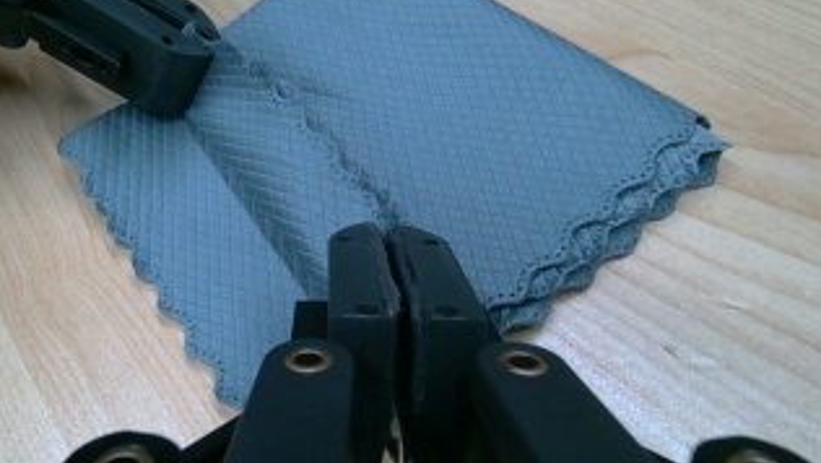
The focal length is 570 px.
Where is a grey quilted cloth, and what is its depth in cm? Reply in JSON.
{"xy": [396, 105], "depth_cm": 14.8}
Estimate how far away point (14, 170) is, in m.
0.168
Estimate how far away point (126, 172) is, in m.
0.152
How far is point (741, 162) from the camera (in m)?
0.130
